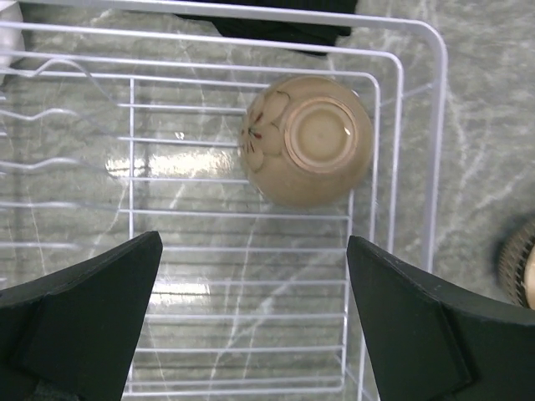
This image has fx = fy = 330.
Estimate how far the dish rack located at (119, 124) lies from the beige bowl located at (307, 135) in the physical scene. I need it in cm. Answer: Straight-line distance, the beige bowl located at (307, 135) to the dish rack located at (119, 124): 17.4 cm.
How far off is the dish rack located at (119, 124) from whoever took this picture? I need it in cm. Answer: In camera coordinates, the dish rack located at (119, 124) has a depth of 29.1 cm.
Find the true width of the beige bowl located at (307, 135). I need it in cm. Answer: Side to side, the width of the beige bowl located at (307, 135) is about 10.0 cm.
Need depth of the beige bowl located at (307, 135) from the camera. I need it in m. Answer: The beige bowl located at (307, 135) has a depth from the camera of 0.224 m.
